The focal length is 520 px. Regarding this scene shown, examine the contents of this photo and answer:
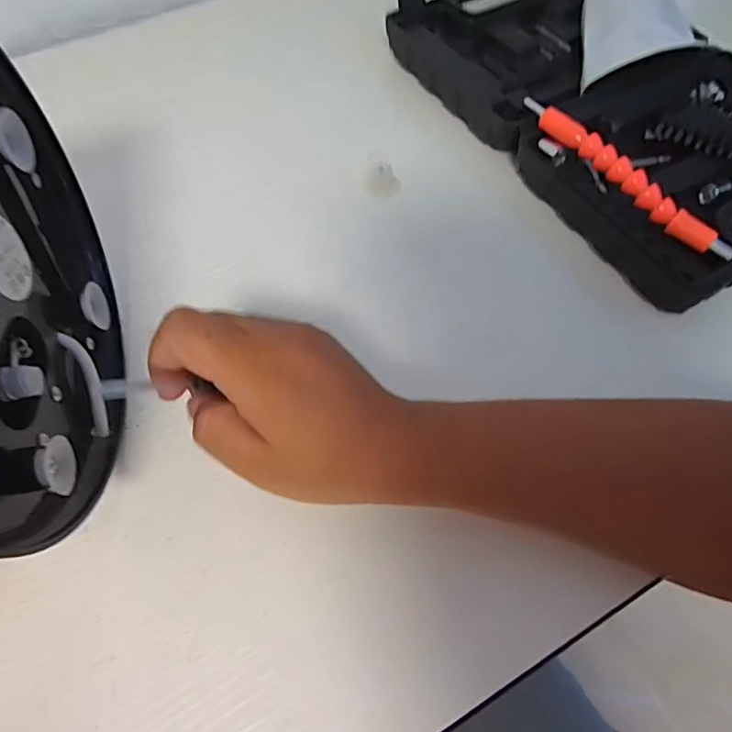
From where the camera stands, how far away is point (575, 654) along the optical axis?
0.712 m

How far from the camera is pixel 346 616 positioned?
245 mm

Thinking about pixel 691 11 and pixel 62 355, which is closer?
pixel 62 355

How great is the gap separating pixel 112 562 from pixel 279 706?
0.109 m

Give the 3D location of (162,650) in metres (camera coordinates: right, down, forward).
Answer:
(-0.094, 0.131, 0.234)

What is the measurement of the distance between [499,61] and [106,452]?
41.7cm

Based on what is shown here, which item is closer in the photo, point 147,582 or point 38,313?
point 147,582

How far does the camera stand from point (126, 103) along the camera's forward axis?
0.418 metres

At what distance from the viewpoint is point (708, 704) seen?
0.599 meters

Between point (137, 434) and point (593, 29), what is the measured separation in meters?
0.447

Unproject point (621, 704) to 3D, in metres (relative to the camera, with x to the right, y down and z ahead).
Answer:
(0.337, 0.447, 0.666)

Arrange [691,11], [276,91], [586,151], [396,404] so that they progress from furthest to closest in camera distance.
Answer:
[691,11]
[276,91]
[586,151]
[396,404]

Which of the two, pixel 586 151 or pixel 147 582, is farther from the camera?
pixel 586 151

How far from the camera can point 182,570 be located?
0.254m

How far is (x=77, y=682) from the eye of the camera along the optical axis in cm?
22.8

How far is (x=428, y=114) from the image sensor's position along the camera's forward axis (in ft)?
1.417

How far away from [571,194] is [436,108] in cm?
14.8

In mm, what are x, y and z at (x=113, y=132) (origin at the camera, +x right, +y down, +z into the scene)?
(-187, -171, 400)

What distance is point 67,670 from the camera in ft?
0.760

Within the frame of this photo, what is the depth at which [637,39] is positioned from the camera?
0.394 metres

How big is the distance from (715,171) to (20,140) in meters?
0.426

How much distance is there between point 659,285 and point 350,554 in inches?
9.71

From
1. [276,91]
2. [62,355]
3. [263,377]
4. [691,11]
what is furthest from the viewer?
[691,11]
